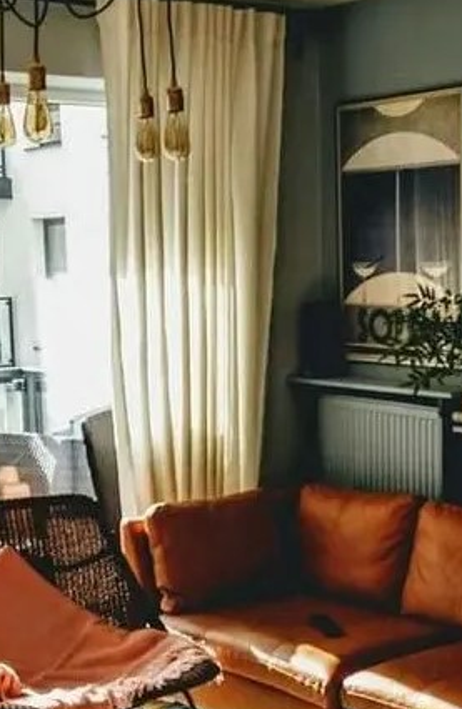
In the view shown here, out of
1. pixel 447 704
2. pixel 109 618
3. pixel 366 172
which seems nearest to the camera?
pixel 447 704

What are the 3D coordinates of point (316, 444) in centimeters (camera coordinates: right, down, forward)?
(33, 35, 550)

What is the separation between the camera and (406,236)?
17.0ft

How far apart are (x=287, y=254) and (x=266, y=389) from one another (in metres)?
0.53

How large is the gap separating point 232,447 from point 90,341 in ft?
2.19

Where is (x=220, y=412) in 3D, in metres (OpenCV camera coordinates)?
(-0.04, 0.22, 5.19)

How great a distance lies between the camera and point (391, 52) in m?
5.20

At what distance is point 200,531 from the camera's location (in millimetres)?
4757

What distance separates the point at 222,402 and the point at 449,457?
0.89 metres

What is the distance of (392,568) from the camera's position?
4.67 m

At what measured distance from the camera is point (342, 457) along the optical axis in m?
5.31

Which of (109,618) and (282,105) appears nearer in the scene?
(109,618)

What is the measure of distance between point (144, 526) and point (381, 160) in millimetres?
1639

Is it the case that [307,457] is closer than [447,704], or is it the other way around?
[447,704]

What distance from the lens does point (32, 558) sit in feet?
14.7

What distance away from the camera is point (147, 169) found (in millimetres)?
5006

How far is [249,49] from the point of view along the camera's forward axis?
5183 millimetres

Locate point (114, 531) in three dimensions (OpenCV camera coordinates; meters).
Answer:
(-0.42, 0.63, 4.96)

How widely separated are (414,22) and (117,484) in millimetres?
1977

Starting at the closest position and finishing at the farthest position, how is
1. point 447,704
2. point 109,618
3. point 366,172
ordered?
1. point 447,704
2. point 109,618
3. point 366,172

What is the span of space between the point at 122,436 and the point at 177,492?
29 centimetres

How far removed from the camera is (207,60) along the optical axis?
16.7 feet

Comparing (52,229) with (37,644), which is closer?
(37,644)
